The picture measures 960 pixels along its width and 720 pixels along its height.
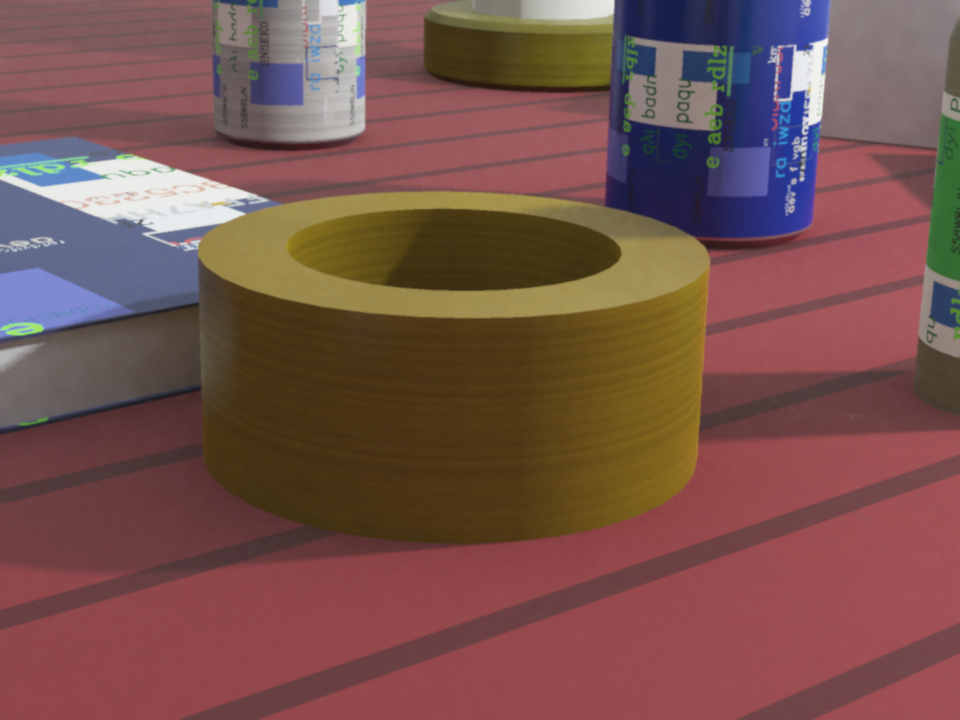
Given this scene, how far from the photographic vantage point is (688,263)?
1.268 feet

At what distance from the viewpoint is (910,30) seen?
0.773 m

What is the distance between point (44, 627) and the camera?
12.48 inches

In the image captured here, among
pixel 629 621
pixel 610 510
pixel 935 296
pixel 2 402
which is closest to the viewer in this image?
pixel 629 621

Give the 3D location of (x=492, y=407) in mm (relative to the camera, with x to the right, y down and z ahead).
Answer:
(2, 9, 348)

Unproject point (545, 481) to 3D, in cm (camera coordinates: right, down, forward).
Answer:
(1.3, 2.5, 35.6)

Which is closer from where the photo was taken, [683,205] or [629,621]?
[629,621]

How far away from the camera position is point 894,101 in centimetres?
78.4

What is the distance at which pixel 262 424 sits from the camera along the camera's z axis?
365 mm

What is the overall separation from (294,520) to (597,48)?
1.909 feet

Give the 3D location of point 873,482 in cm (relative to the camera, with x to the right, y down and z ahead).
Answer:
(8.9, 2.8, 39.4)

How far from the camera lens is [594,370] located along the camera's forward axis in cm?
35.4

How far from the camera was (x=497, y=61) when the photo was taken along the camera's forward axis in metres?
0.906

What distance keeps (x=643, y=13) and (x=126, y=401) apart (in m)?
0.242

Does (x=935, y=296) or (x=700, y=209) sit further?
(x=700, y=209)

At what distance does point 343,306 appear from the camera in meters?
0.348

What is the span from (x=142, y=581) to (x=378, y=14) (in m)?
0.928

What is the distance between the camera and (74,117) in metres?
0.810

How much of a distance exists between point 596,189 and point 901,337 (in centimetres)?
20.7

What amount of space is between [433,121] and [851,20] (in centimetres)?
19.6

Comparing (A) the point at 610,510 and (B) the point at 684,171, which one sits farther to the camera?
(B) the point at 684,171

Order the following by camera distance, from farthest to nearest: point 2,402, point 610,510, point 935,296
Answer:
point 935,296 > point 2,402 > point 610,510

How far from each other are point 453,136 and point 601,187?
0.118 m
